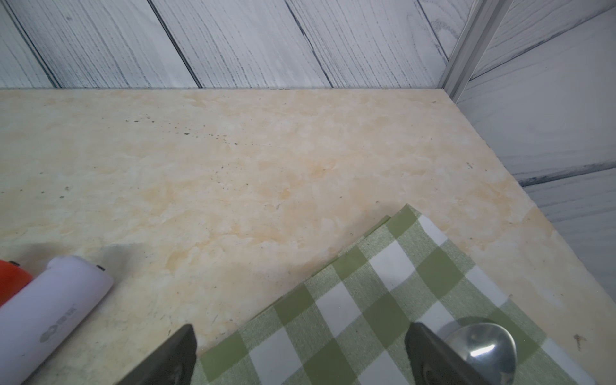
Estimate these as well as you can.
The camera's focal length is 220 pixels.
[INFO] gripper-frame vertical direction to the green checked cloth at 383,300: down
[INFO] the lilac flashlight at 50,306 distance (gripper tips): 16 cm
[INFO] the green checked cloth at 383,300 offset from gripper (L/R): right: 5 cm
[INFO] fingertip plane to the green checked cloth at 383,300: 5 cm
